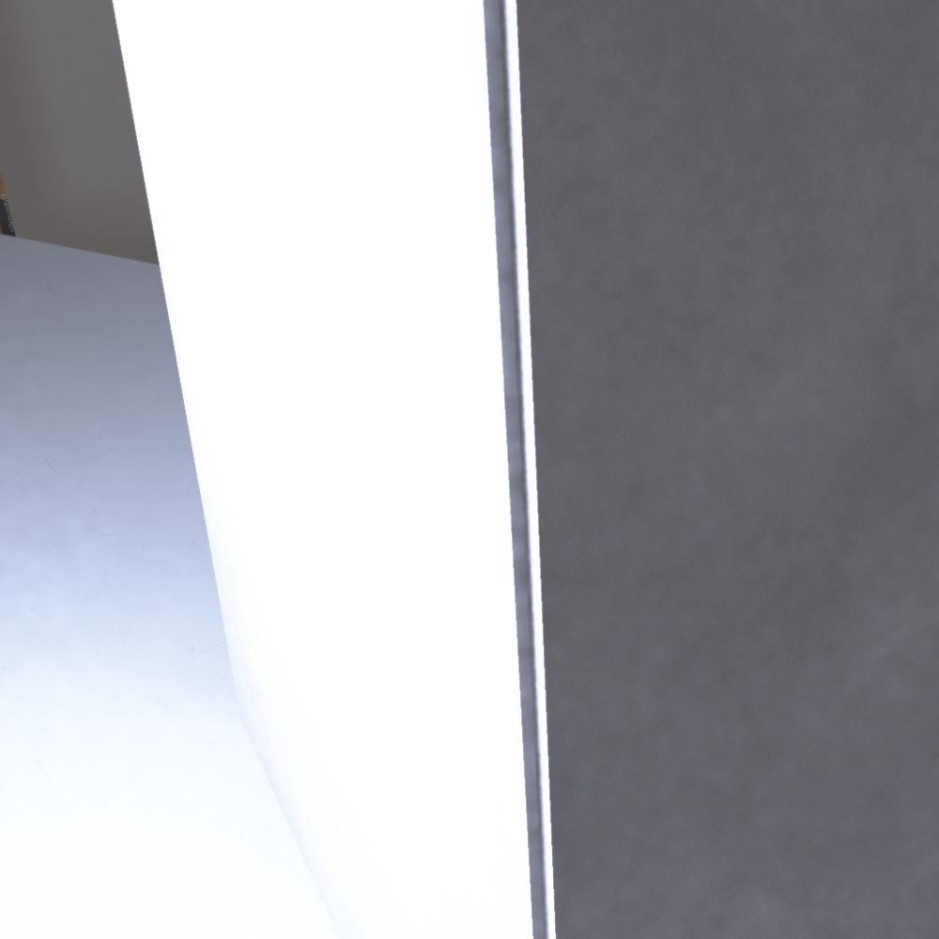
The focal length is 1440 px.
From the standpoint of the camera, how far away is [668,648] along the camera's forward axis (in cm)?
36.5

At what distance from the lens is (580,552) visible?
13.36 inches

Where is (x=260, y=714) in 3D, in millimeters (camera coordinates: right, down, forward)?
(-117, 137, 811)

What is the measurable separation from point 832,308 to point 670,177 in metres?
0.06

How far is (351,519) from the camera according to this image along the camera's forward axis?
487 mm

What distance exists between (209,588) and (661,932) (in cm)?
65.9

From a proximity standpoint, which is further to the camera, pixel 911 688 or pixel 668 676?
pixel 911 688

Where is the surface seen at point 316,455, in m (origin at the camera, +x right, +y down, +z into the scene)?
(-0.054, -0.005, 0.513)

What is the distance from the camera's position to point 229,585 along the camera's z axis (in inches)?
31.50

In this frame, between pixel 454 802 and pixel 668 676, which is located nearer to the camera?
pixel 668 676

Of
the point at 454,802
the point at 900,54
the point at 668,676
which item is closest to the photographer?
the point at 900,54

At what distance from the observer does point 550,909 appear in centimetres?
39.5

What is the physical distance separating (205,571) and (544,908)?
682 millimetres

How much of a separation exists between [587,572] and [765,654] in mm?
67

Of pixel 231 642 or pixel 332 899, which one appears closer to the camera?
pixel 332 899

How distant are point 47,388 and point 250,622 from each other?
2.124ft

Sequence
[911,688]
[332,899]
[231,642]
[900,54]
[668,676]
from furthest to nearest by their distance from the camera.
1. [231,642]
2. [332,899]
3. [911,688]
4. [668,676]
5. [900,54]

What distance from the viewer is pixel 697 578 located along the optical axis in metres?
0.36

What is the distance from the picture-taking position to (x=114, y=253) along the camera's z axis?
3655mm

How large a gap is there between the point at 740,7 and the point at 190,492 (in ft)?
2.97

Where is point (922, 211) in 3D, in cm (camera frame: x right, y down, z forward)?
(10.5, -6.0, 33.4)

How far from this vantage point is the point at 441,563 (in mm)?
399

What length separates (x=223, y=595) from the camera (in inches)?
32.76
